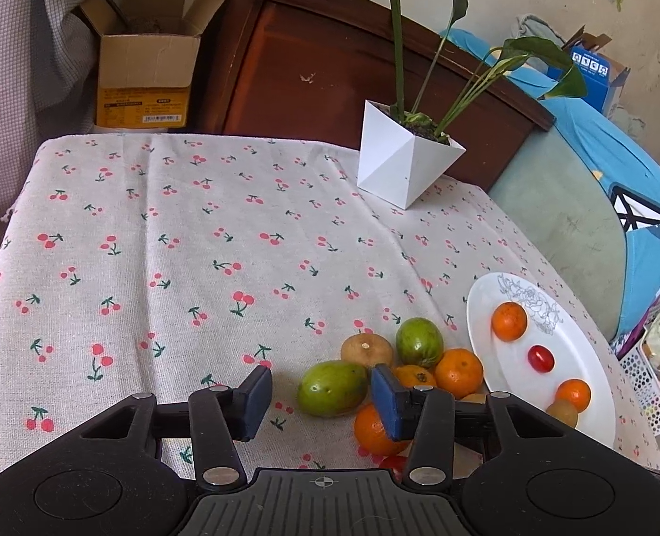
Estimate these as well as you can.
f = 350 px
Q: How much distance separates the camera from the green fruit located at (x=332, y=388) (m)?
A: 0.156 m.
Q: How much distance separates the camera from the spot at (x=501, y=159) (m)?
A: 0.504 m.
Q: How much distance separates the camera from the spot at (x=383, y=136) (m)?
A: 0.324 m.
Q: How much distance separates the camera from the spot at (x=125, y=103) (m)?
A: 0.366 m.
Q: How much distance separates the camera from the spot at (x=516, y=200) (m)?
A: 0.526 m.
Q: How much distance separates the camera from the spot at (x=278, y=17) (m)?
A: 0.254 m.
